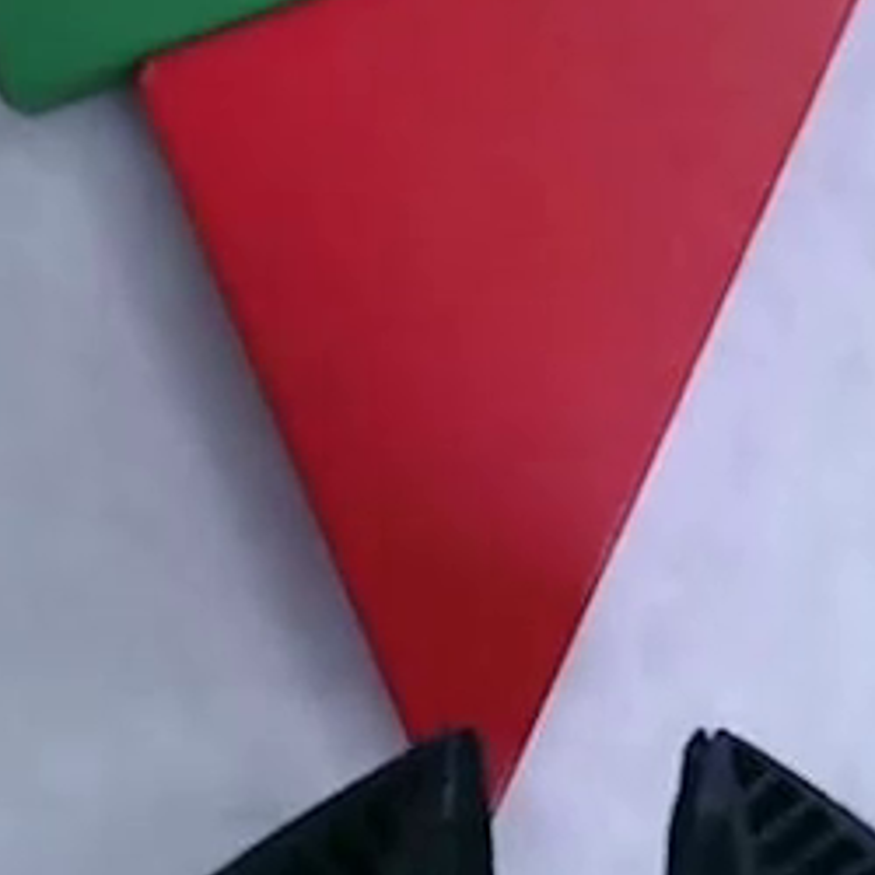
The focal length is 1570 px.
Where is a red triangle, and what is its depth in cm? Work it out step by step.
Pixel: (481, 173)
Endpoints: (196, 46), (727, 282)
Size in pixels = √((727 - 196)² + (282 - 46)²) = 581 px
Actual size ≈ 4.3 cm
Depth = focal length · actual size / size in pixels = 1570 · 4.3 / 581 = 11.6 cm
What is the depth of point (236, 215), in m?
0.12
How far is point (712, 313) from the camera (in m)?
0.12
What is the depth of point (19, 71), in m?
0.12
